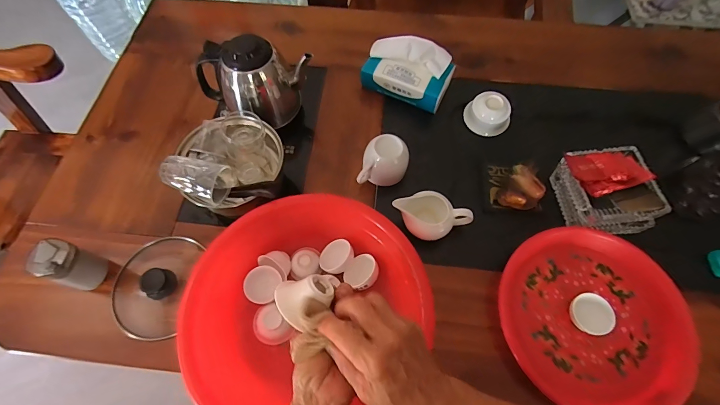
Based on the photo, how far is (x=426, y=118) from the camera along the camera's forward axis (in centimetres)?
67.4

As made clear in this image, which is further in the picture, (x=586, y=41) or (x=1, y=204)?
(x=1, y=204)

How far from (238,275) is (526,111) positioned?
630mm

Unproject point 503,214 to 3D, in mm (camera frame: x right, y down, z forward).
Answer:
(238, 20, 584)

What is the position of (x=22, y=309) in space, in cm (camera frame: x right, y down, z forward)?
(-51.0, 16.2, 53.1)

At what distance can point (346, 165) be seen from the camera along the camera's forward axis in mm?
624

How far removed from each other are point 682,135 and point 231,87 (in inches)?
31.86

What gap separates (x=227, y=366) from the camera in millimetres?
437

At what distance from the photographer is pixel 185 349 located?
413 mm

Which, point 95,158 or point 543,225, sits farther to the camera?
point 95,158

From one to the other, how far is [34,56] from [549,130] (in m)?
1.202

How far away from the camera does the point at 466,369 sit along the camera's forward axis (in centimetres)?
48.8

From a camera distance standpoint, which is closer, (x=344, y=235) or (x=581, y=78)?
(x=344, y=235)

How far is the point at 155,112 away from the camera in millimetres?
684

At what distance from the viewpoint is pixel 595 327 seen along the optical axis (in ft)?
1.540

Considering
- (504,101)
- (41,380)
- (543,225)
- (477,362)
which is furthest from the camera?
(41,380)

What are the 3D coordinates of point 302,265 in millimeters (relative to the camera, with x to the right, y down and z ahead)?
(-85, 93, 518)

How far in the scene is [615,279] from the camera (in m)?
0.525

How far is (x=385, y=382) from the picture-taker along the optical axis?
279mm

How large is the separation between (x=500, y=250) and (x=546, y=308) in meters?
0.115

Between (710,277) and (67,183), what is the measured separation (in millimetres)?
1055

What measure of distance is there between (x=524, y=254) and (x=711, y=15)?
1.127 m

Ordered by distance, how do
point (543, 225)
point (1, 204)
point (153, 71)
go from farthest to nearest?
point (1, 204) > point (153, 71) > point (543, 225)
